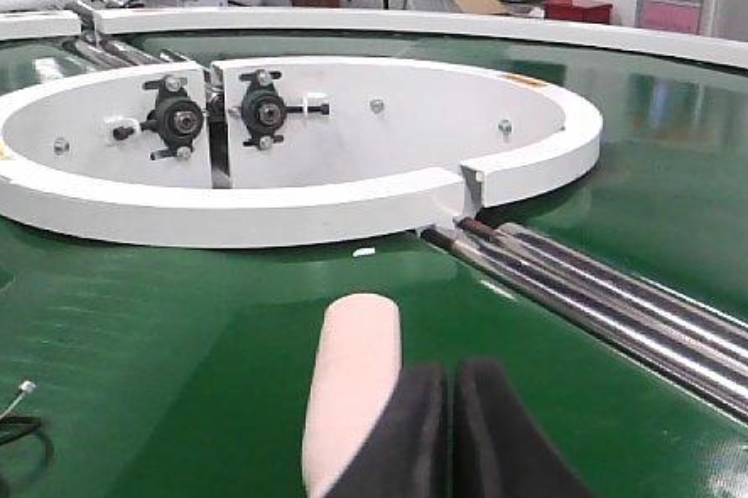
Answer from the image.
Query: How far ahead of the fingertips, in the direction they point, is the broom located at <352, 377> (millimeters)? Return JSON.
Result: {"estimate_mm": 209}
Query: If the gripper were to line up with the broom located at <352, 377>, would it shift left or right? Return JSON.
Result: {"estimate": "left"}
